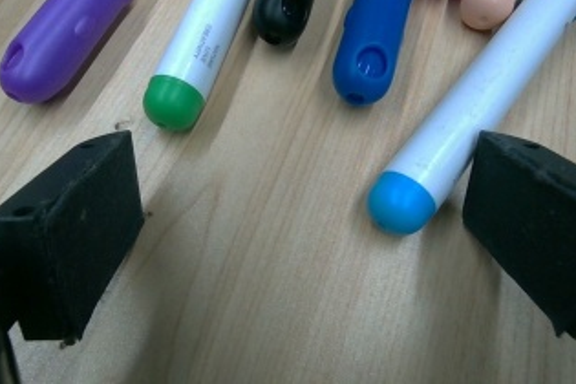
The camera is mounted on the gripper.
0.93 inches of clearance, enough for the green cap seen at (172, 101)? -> yes
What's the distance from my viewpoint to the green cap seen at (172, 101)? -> Somewhere near 10 centimeters.
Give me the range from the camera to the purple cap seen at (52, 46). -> Close to 10 centimeters.
